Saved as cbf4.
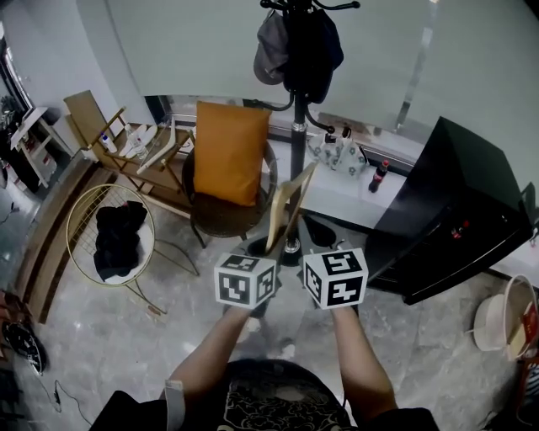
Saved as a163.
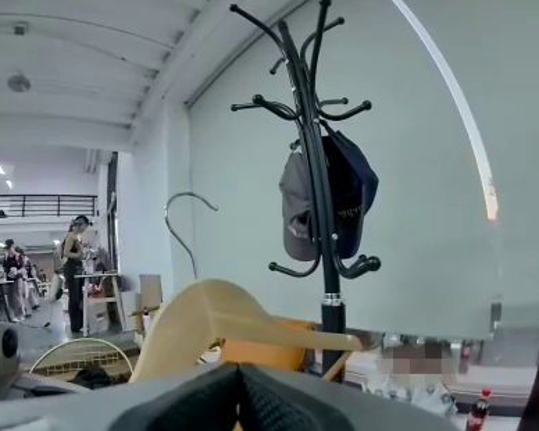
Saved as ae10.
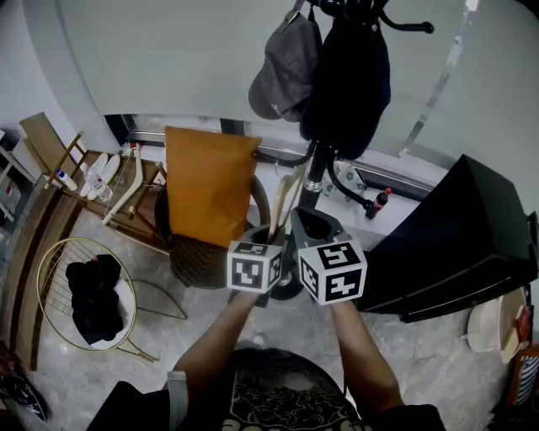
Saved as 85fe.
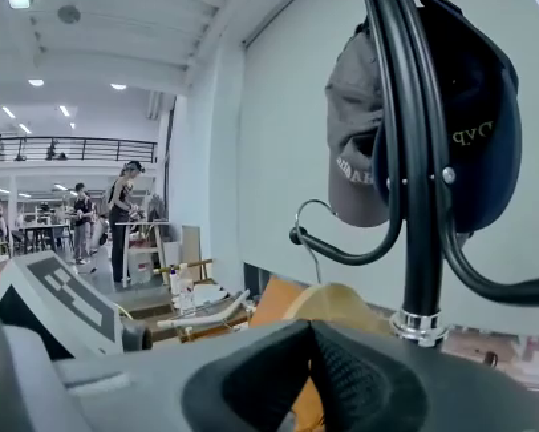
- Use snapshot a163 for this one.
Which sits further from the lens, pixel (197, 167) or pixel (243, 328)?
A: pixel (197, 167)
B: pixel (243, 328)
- A
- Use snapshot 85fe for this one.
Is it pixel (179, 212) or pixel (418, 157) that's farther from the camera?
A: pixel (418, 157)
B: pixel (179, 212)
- B
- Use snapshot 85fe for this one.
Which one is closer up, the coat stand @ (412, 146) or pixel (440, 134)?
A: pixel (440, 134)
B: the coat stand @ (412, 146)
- A
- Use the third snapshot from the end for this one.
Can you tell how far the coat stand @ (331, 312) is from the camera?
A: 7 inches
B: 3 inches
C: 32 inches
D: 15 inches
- D
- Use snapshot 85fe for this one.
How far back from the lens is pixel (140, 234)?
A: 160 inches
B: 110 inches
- B
